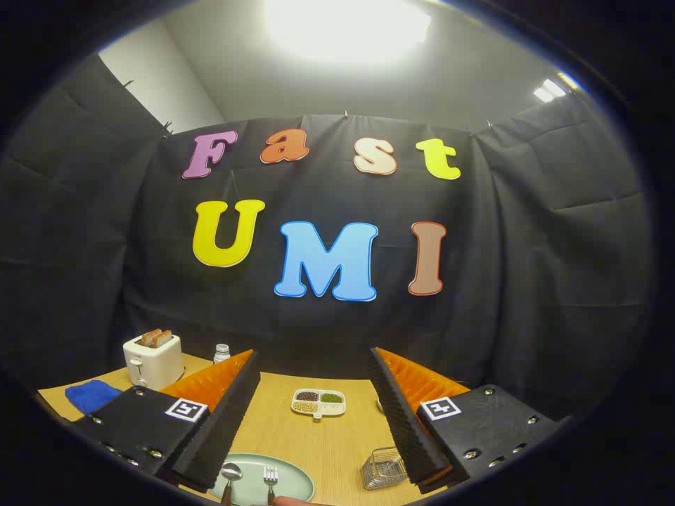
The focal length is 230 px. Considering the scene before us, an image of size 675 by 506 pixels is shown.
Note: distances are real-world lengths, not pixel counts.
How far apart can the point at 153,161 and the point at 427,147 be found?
4.463ft

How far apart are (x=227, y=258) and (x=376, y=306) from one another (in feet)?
1.839

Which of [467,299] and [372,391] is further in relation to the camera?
[467,299]

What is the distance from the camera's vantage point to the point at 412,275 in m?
0.765

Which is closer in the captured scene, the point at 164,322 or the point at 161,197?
the point at 164,322

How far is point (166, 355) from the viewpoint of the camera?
460 mm

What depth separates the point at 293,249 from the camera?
0.769 metres

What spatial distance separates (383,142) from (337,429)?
1140mm

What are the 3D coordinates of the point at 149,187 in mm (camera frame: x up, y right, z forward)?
(388, -915, 815)

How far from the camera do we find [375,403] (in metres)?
0.551

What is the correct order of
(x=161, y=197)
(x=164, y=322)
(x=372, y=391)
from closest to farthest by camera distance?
(x=372, y=391) → (x=164, y=322) → (x=161, y=197)

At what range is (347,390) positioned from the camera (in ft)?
2.083

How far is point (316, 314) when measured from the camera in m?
0.739

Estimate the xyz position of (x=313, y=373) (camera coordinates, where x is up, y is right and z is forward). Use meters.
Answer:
(-0.488, -0.078, 0.708)

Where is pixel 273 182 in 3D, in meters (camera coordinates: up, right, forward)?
(0.312, -0.240, 0.819)

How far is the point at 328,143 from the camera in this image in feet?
2.786

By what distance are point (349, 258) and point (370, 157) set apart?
484 mm

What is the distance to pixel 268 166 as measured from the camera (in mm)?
830

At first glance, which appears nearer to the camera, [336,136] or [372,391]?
[372,391]

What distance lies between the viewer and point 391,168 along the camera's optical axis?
33.23 inches

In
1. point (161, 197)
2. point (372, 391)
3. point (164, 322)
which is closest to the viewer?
point (372, 391)

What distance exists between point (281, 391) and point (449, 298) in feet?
2.223

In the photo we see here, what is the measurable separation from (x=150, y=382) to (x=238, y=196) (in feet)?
2.640
